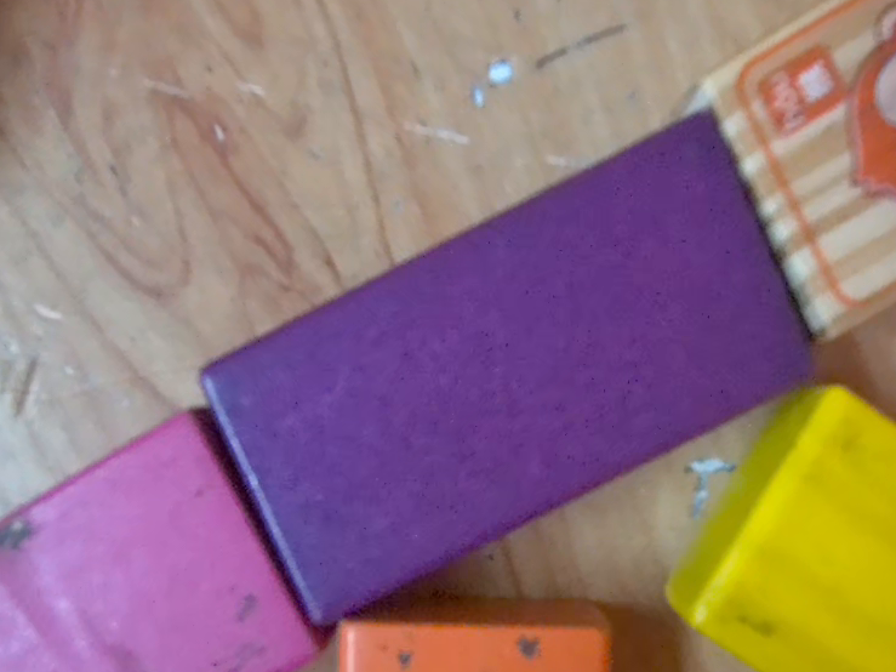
The arm nudges the yellow block @ (x=865, y=570) directly toward the magenta block @ (x=104, y=620). In which image direction does the yellow block @ (x=865, y=570) move, left or right?
Left

If a pointer landed on the purple block @ (x=589, y=328) when it was meant for the yellow block @ (x=865, y=570), which direction would correct it, right or left?
Right

